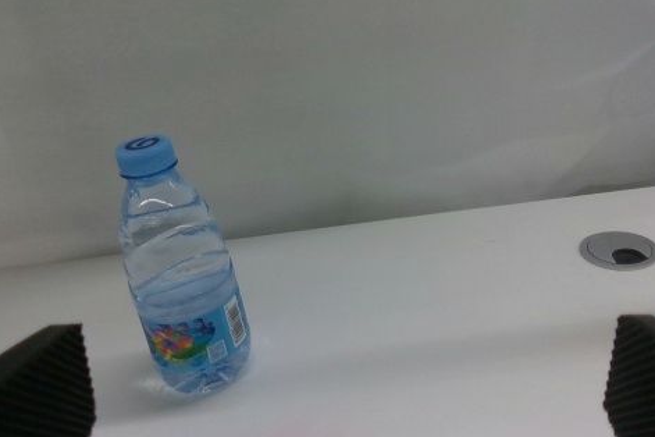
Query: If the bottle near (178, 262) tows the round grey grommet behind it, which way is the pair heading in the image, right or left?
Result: left
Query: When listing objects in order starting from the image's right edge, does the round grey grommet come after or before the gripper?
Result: before
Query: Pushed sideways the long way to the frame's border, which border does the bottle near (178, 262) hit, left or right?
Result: right
